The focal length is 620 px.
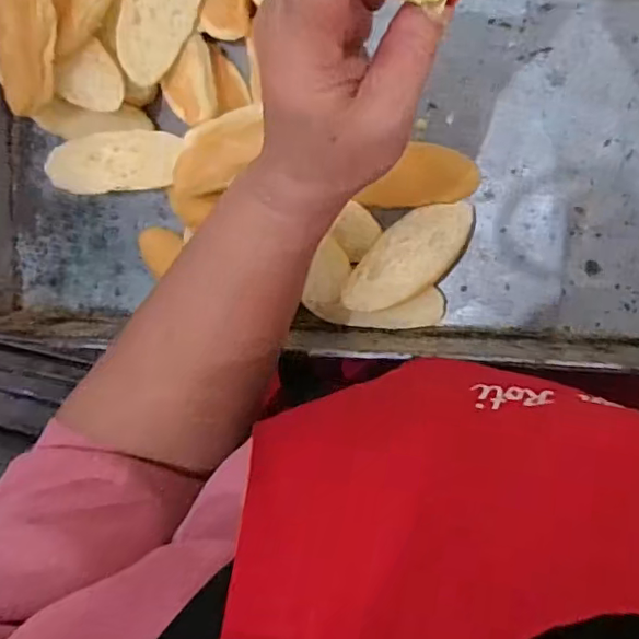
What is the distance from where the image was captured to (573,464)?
0.756 ft

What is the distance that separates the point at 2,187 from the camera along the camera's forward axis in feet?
1.576

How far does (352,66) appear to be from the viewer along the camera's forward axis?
0.758 ft

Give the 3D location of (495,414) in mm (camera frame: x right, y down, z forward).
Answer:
(76, 40, 260)

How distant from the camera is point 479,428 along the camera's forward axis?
0.834ft

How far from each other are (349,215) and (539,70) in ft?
0.500

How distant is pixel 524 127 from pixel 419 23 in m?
0.173

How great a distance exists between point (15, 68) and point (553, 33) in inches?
13.09

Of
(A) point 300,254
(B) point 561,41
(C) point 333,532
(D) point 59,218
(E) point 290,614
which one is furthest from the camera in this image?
(D) point 59,218

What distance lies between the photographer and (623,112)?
0.353 metres

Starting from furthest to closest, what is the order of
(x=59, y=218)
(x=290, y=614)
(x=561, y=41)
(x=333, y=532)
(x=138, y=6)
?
(x=59, y=218)
(x=138, y=6)
(x=561, y=41)
(x=333, y=532)
(x=290, y=614)

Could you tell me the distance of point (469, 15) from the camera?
0.367 meters

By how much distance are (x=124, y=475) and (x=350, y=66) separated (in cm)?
19.8

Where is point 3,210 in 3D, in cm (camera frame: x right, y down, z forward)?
(-21.8, -8.1, 48.4)

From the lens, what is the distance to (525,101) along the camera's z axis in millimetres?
369

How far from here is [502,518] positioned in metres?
0.215

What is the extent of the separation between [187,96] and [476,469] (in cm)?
30.3

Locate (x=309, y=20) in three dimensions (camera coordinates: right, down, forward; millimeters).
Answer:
(-2, -100, 203)

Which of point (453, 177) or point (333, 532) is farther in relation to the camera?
point (453, 177)

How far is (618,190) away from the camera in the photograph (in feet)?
1.187

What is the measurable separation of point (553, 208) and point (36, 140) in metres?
0.377

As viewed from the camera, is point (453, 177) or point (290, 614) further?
point (453, 177)
